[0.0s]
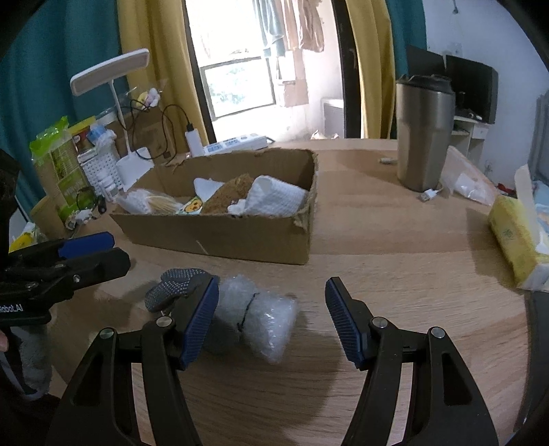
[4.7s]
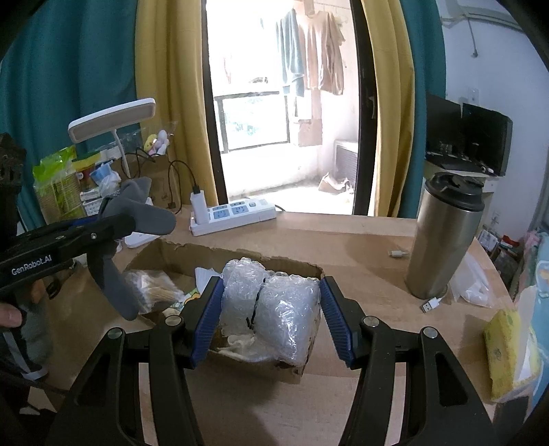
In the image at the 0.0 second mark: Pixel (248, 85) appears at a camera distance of 198.4 cm.
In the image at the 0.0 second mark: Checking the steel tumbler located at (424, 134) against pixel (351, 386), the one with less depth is pixel (351, 386).
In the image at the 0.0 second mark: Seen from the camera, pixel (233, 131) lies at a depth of 225.3 cm.
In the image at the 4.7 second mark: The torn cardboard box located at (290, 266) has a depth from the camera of 24.7 cm.
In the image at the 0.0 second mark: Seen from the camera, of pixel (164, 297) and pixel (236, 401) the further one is pixel (164, 297).
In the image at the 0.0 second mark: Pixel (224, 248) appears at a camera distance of 21.1 cm.
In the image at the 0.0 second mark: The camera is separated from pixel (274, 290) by 18.7 cm.
